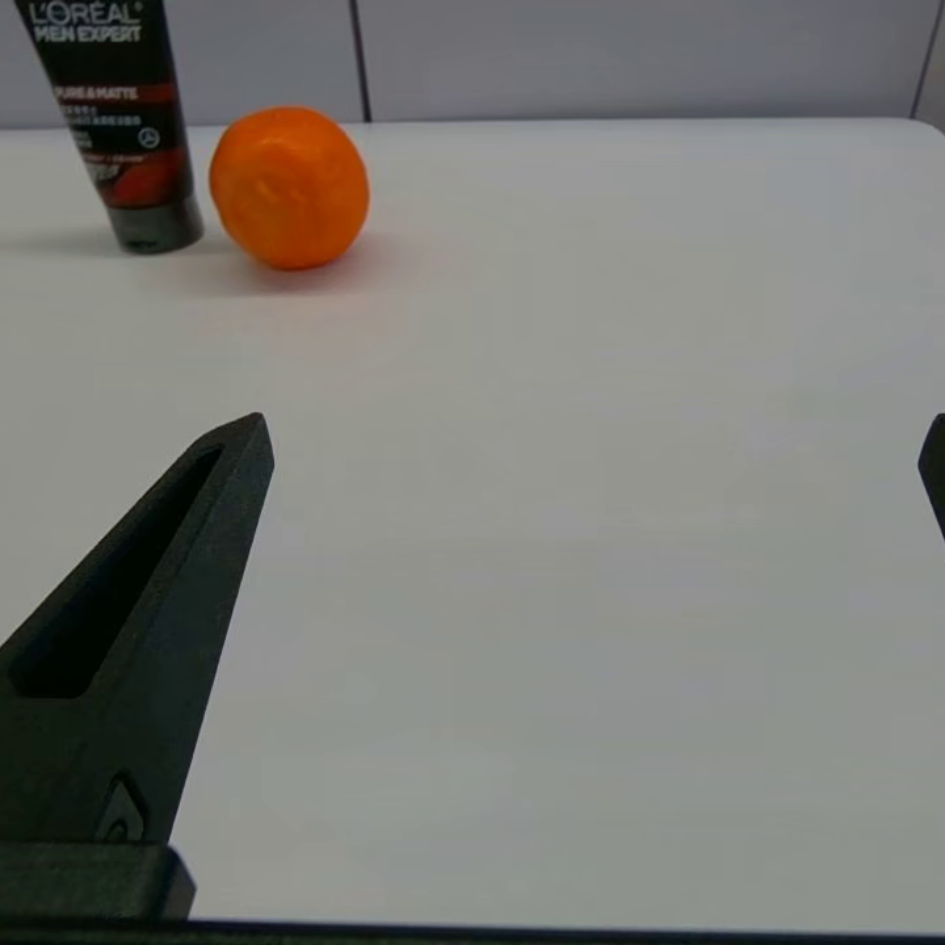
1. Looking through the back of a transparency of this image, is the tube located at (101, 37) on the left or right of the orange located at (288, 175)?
right
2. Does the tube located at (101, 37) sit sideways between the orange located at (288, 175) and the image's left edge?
yes
